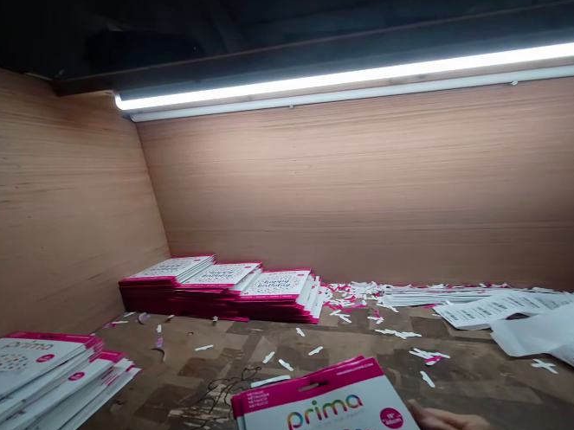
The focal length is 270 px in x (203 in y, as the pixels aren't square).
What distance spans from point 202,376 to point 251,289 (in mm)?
244

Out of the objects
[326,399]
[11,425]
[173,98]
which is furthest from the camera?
[173,98]

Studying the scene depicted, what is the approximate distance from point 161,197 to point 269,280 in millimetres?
410

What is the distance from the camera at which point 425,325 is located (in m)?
0.498

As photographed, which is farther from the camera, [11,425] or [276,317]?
[276,317]

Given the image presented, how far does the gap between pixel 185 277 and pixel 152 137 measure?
0.451 m

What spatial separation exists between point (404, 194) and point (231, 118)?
450 millimetres

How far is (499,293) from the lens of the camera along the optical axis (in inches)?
22.40

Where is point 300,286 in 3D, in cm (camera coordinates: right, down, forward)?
(2.9, 21.2, 58.2)

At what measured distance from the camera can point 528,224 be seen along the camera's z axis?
0.622 m

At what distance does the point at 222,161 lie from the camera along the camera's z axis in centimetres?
66.8

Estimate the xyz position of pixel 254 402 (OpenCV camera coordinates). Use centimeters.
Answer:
(-3.0, 22.8, 22.2)

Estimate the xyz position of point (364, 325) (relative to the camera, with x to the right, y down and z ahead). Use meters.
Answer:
(0.153, 0.291, 0.509)

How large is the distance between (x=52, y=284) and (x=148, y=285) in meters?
0.175

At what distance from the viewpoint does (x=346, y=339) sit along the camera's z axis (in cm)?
46.5

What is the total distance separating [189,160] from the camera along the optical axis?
2.241 ft

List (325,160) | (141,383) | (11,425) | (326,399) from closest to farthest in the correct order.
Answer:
1. (326,399)
2. (11,425)
3. (141,383)
4. (325,160)

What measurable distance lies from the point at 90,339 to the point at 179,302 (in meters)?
0.209

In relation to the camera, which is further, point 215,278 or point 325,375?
point 215,278

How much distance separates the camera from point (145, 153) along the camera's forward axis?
0.704 metres

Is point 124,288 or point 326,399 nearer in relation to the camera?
point 326,399

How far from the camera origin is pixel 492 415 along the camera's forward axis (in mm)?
298

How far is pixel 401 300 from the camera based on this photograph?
0.594m
